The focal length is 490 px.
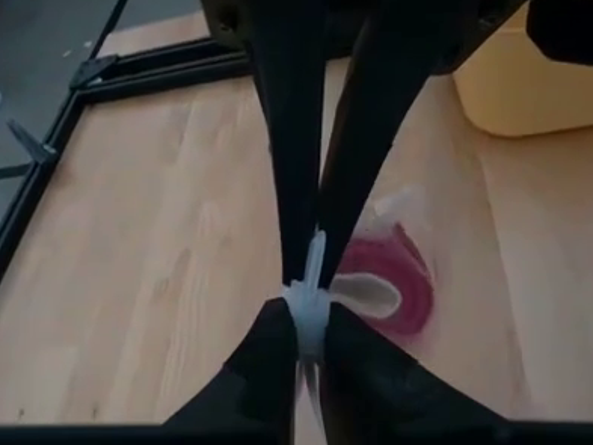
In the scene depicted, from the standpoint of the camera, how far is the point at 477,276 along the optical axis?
376mm

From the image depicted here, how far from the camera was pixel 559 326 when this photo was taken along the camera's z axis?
34.0cm

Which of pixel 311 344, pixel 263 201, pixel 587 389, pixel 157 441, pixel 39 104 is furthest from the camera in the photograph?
pixel 39 104

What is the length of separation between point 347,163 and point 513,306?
0.956 feet

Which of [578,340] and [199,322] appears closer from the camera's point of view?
[578,340]

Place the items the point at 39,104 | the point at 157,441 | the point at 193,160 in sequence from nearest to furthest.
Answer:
the point at 157,441
the point at 193,160
the point at 39,104

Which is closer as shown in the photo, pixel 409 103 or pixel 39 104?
pixel 409 103

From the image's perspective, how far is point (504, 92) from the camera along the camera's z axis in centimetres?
40.4

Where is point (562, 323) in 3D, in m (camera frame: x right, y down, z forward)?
(0.180, 0.069, 0.342)

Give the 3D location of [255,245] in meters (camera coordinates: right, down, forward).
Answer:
(-0.038, 0.021, 0.441)

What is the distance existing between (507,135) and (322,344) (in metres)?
0.408

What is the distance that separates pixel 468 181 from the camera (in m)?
0.432

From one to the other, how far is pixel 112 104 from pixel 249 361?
0.638 meters

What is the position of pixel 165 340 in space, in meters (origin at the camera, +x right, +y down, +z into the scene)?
(-0.111, 0.099, 0.400)

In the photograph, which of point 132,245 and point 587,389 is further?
point 132,245

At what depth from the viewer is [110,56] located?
67.7 cm

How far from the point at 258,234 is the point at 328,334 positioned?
14.20 inches

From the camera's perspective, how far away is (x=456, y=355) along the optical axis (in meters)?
0.343

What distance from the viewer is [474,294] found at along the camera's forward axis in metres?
0.368

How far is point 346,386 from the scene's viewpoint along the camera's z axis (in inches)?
3.04

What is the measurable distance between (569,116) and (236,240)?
0.986 ft

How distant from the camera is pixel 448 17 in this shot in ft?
0.348

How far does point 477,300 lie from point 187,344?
0.744ft
